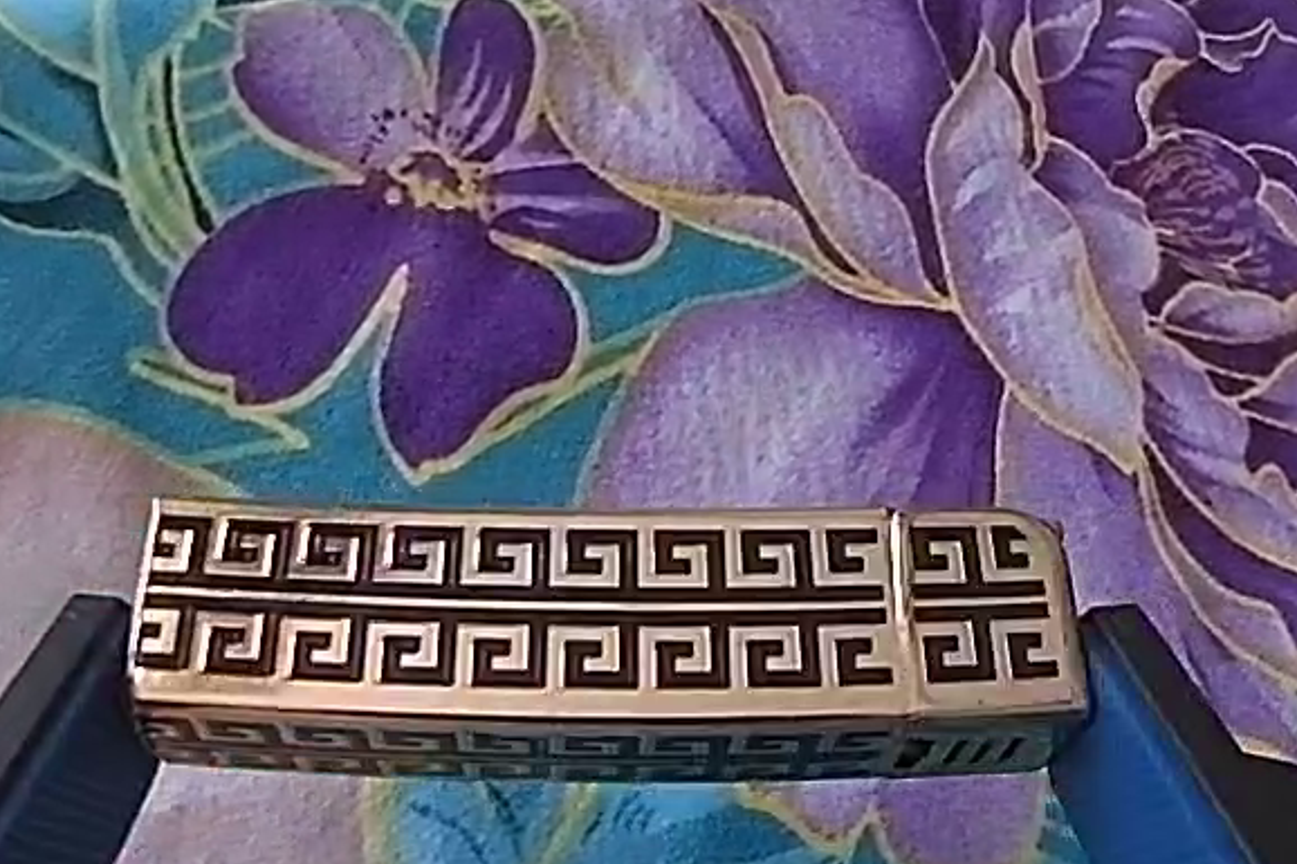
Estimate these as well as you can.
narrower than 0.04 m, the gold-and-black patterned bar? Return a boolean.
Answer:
true
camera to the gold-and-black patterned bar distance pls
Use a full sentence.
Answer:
The gold-and-black patterned bar lies at roughly 0.106 m from the camera.
